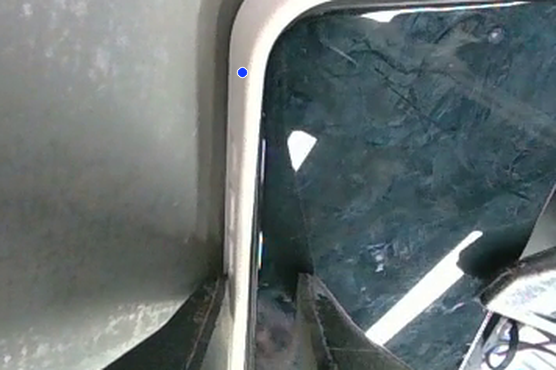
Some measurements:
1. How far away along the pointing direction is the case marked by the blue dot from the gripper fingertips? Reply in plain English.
0.6 centimetres forward.
